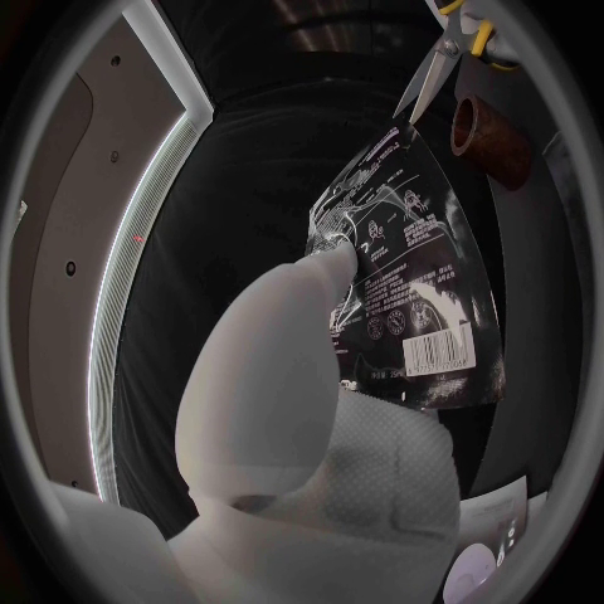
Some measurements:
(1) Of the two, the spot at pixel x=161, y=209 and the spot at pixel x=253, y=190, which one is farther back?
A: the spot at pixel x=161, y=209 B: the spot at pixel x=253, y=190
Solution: A: the spot at pixel x=161, y=209
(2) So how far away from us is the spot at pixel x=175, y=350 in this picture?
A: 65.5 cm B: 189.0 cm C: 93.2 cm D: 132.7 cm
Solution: A: 65.5 cm
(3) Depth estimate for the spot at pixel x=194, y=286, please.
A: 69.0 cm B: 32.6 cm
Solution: A: 69.0 cm
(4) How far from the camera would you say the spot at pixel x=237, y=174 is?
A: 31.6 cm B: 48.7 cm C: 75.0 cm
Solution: C: 75.0 cm
